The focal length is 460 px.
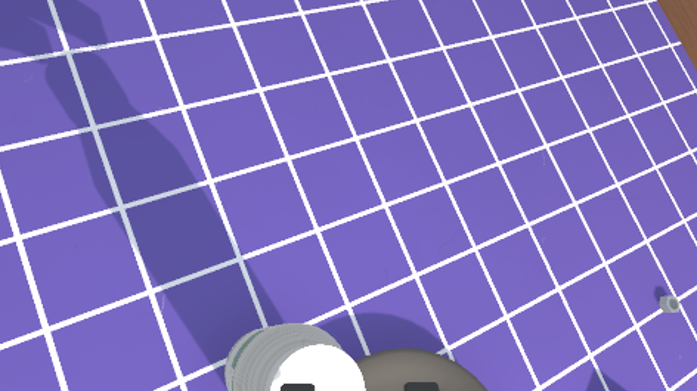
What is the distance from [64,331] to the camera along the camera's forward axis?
23.9 cm

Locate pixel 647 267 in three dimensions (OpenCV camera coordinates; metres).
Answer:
(0.242, 0.059, 0.366)

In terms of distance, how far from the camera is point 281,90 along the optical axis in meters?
0.316

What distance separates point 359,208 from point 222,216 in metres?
0.089

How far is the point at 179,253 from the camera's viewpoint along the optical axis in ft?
0.873

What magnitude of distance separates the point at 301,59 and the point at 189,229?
14.3 centimetres

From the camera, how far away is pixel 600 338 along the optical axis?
333 mm

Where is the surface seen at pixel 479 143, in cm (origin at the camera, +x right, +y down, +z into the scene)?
(10.1, -4.0, 35.2)

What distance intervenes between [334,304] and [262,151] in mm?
109

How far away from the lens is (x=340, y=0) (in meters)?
0.353

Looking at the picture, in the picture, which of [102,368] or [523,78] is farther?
[523,78]

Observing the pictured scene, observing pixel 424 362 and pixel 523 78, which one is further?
pixel 523 78

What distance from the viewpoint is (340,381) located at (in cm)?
14.1

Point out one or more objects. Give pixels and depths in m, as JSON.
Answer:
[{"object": "nut", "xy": [669, 304], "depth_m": 0.361}, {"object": "bottle", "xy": [296, 368], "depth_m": 0.139}]

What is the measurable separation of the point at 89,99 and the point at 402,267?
22.0 centimetres

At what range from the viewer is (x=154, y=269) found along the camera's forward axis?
26.0 centimetres

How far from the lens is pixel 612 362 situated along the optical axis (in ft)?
1.083
